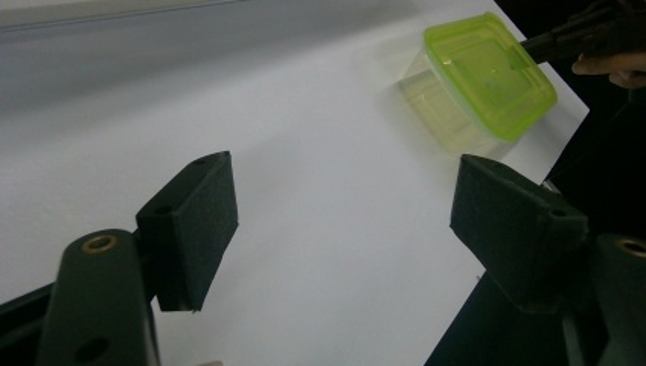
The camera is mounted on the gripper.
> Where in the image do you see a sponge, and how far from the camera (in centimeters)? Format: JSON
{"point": null, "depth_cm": null}
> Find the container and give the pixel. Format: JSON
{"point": [488, 80]}
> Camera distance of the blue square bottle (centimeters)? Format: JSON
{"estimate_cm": null}
